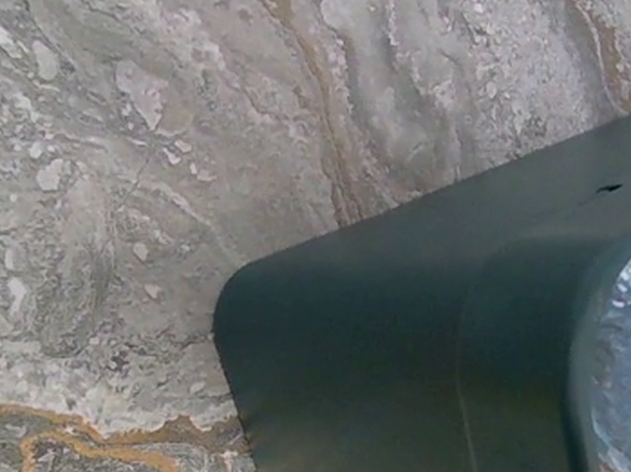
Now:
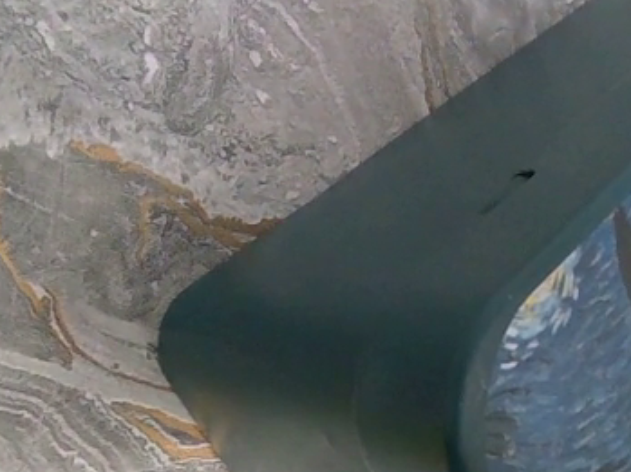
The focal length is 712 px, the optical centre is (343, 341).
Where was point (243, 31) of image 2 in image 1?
[123, 225]
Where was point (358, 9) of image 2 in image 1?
[256, 166]
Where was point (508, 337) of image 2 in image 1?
moved
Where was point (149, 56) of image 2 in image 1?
[13, 282]
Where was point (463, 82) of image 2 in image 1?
[381, 213]
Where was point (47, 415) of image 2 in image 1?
out of view
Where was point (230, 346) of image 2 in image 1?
moved
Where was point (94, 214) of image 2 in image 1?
out of view
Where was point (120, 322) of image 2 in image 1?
out of view
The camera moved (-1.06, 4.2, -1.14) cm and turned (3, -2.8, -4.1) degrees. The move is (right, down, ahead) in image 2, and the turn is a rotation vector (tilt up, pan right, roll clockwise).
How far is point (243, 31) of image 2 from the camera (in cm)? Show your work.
Same point in image 1: (123, 225)
Lens distortion: small
Without the rotation = (123, 225) rotated by (-3, 2.8, 4.1) degrees = (169, 250)
Disparity in y = 250 - 31 = 219 px
Pixels from centre = 250 - 341 = -91 px
Depth = (focal length × move down - pixels from centre × move ahead) / disparity = (712 × 4.2 - (-91) × (-1.14)) / 219 = (2990.4 - 103.74) / 219 = 2886.66 / 219 = 13.2 cm
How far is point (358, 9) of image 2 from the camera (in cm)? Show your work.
Same point in image 1: (256, 166)
Lens distortion: small
Without the rotation = (256, 166) rotated by (-3, 2.8, 4.1) degrees = (303, 201)
Disparity in y = 201 - 9 = 192 px
Pixels from centre = 201 - 341 = -140 px
Depth = (focal length × move down - pixels from centre × move ahead) / disparity = (712 × 4.2 - (-140) × (-1.14)) / 192 = (2990.4 - 159.6) / 192 = 2830.8 / 192 = 14.7 cm
